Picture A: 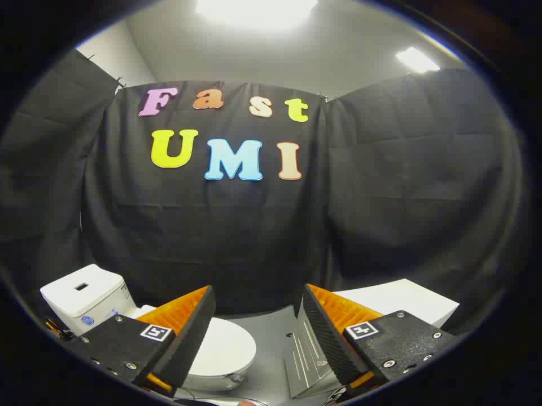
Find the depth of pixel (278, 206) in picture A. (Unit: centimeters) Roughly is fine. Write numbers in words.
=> One hundred twenty-one centimetres.
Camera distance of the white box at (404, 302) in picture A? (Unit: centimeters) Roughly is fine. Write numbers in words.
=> Thirty-five centimetres.
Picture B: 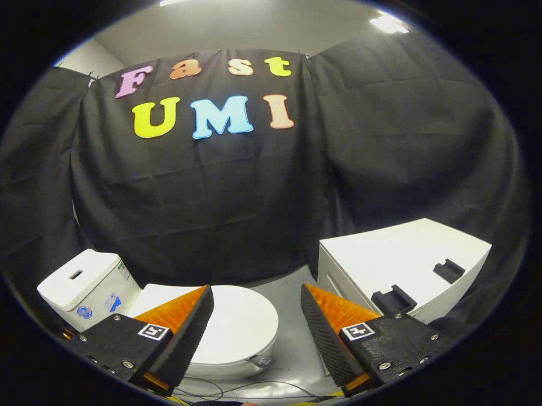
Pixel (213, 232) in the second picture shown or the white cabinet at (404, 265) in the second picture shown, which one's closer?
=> The white cabinet at (404, 265) in the second picture shown.
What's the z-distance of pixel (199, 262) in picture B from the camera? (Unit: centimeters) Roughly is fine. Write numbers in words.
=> One hundred four centimetres.
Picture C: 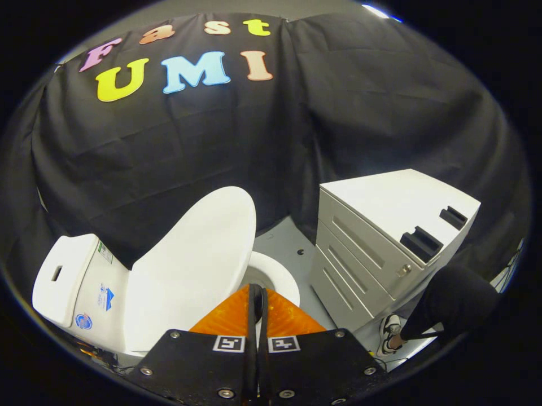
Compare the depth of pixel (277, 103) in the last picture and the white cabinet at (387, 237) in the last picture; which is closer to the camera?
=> The white cabinet at (387, 237) in the last picture.
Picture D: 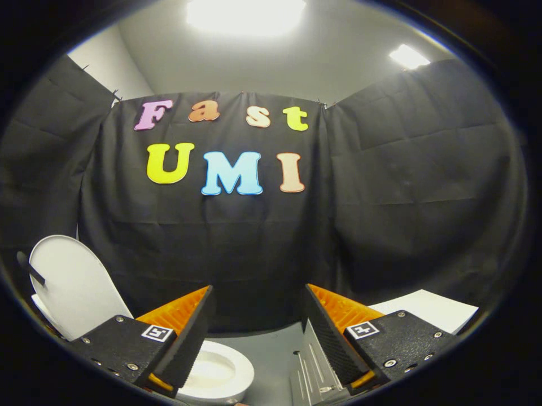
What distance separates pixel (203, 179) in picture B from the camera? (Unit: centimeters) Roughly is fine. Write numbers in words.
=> One hundred centimetres.
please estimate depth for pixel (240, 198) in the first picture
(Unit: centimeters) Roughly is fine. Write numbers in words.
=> One hundred fourteen centimetres.
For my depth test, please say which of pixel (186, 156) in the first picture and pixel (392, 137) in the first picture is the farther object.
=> Pixel (186, 156) in the first picture.
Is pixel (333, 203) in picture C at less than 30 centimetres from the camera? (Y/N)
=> N.
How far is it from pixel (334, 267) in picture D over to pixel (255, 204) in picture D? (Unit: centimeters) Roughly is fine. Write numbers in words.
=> Sixty-nine centimetres.
